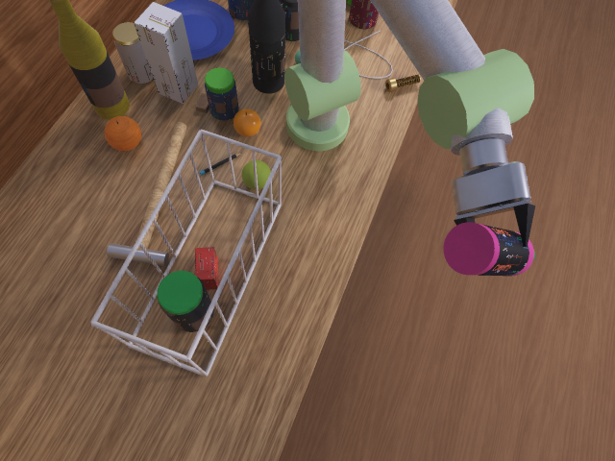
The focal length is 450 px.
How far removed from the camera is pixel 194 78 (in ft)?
3.395

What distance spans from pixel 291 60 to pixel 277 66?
5.25 inches

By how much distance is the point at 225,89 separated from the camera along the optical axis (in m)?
0.936

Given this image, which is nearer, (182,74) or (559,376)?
(182,74)

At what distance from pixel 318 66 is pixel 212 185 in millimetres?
322

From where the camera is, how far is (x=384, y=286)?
170.5cm

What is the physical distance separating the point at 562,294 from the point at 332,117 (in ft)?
4.275

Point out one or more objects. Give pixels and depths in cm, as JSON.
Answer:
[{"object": "bolt", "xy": [401, 83], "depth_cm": 107.2}, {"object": "jar", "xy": [221, 93], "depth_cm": 94.5}, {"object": "can", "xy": [132, 53], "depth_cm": 96.6}, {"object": "box", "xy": [207, 267], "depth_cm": 81.3}]

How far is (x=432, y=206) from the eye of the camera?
6.101 feet

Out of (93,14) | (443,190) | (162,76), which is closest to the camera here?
(162,76)

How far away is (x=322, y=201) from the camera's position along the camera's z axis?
3.127 ft

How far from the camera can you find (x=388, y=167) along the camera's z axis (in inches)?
39.28

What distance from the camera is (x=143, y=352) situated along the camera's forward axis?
799mm

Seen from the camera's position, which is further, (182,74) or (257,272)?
(182,74)

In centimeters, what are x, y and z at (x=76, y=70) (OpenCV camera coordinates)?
(-44.8, -31.0, 87.6)

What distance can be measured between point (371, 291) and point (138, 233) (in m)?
1.020

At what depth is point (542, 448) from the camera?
4.929 ft

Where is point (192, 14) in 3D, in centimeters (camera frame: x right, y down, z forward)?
(-29.2, -54.8, 114.9)
